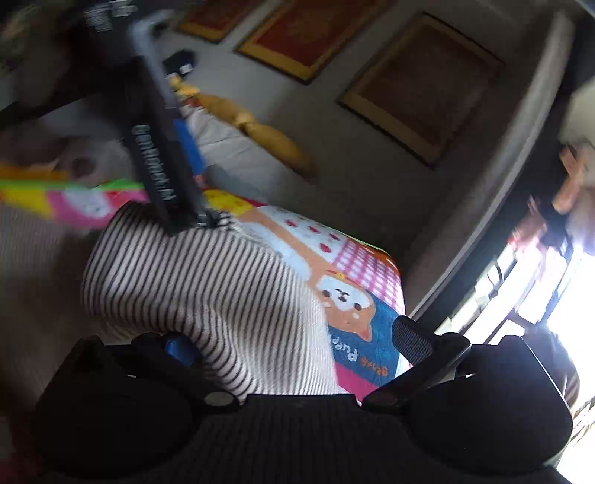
Q1. Need depth of point (322, 163) from the camera.
Options: 1.5 m | 3.2 m | 0.7 m
A1. 1.5 m

Q2. Could you estimate how far point (370, 207) is from the camera?
Options: 1.5 m | 2.7 m | 0.8 m | 4.8 m
A2. 1.5 m

Q3. I'm wondering how far point (315, 78) is from point (206, 439).
Options: 5.6 m | 3.2 m | 9.8 m | 1.8 m
A3. 1.8 m

Q4. Along the viewing direction, how far away is point (370, 326)?
Options: 0.5 m | 0.3 m
A4. 0.5 m

Q5. In this picture, how far from the camera is point (315, 78)?
Options: 0.7 m | 1.5 m
A5. 1.5 m

Q6. point (93, 355) vs point (372, 29), which is further away
Options: point (93, 355) | point (372, 29)
A6. point (372, 29)

